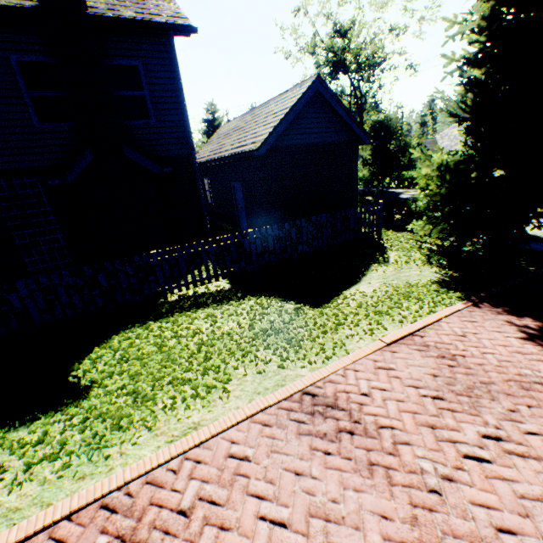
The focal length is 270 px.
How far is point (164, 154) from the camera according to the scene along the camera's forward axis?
888 cm

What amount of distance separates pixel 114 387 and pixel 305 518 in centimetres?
328

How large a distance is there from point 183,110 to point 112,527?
9.85 m

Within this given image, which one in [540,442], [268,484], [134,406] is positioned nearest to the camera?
[268,484]

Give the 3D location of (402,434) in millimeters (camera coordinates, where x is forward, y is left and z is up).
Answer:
(3328, -1607, -2002)

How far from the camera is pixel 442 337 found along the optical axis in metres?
5.23

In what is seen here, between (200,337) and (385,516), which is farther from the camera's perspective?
(200,337)

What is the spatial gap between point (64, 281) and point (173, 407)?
4.21 metres

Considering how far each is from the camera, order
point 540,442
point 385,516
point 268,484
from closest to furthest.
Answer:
point 385,516
point 268,484
point 540,442

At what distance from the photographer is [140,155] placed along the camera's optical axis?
791cm

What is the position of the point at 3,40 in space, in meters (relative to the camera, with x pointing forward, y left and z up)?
(6.61, 6.51, 5.62)

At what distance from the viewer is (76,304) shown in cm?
624

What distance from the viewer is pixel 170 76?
8391mm

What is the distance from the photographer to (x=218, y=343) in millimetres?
5207

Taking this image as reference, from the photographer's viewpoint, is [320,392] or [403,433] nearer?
[403,433]

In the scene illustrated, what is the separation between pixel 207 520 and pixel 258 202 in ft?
33.4

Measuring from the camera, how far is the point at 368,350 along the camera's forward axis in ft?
15.9

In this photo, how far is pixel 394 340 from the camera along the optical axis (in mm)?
5074

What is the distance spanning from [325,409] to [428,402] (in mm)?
1425

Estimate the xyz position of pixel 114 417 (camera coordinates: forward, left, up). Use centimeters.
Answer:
(380, 219, -205)

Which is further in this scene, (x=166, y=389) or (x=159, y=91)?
(x=159, y=91)

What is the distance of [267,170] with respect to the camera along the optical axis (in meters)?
10.7

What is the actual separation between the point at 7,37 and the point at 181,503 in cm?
1051
